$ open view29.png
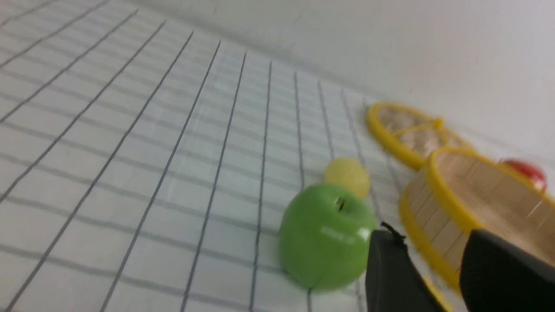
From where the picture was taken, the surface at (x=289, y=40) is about 71.1 cm away.
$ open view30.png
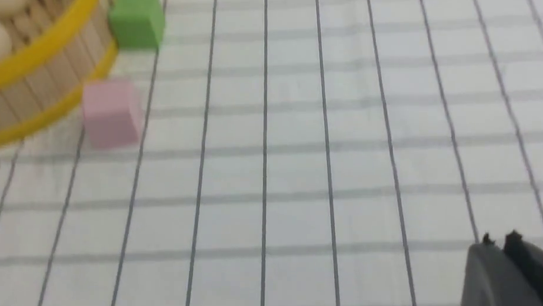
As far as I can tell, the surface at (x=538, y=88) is 41.6 cm from the camera.
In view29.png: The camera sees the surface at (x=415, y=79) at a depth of 74.3 cm.
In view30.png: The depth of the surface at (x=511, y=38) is 44.9 cm.
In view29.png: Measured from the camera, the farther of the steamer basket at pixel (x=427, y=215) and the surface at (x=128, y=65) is the surface at (x=128, y=65).
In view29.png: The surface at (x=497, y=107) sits 77.3 cm from the camera.
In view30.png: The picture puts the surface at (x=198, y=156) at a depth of 40.7 cm.
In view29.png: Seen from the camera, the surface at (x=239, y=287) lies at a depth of 30.2 cm.
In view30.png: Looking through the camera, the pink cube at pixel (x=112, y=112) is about 39.2 cm away.
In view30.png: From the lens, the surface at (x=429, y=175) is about 38.0 cm away.
